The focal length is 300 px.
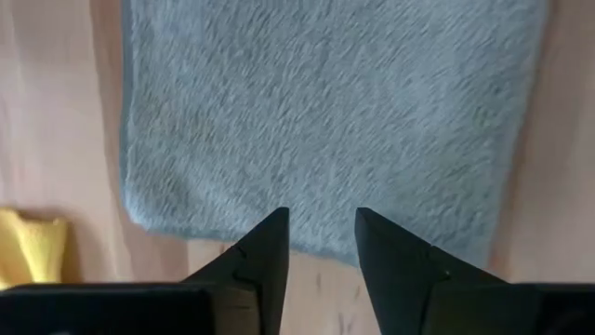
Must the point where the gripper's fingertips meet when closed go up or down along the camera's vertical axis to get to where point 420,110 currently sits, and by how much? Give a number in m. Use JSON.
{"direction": "up", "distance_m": 0.042}

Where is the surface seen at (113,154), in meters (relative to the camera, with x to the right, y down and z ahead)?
(-0.092, -0.008, 0.148)

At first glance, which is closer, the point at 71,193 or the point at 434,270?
the point at 434,270

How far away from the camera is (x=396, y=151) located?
0.400ft

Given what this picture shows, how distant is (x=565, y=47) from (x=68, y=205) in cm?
23.3

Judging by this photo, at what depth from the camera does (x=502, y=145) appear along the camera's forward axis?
0.372ft

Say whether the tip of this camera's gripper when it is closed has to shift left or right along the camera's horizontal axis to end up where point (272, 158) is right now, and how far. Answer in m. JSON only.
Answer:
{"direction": "left", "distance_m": 0.022}

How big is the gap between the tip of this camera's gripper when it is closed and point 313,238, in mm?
31

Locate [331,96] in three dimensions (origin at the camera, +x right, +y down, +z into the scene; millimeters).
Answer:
(13, -30, 122)

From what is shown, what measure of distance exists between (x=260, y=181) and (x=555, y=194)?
118 mm

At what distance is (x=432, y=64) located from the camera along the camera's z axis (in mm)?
112

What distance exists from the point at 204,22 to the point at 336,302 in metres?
0.138

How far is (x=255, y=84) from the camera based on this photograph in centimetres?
12.7

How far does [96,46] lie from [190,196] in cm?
8.1

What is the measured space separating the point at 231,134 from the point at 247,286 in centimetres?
9.0

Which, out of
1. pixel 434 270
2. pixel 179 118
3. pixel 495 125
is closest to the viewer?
pixel 434 270

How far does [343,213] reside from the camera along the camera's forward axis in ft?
0.434

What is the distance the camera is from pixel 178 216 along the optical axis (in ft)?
0.489

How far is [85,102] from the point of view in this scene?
14.5cm

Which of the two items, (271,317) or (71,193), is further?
(71,193)

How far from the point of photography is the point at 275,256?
7.1 cm

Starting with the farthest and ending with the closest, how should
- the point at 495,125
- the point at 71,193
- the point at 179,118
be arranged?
the point at 71,193
the point at 179,118
the point at 495,125

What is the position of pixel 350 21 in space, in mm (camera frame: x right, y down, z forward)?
(19, -57, 115)

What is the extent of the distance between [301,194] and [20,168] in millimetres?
155

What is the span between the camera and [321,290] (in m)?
0.143

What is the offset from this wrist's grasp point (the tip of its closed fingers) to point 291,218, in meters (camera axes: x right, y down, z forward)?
(-0.014, 0.003, 0.028)

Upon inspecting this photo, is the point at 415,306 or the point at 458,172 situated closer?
the point at 415,306
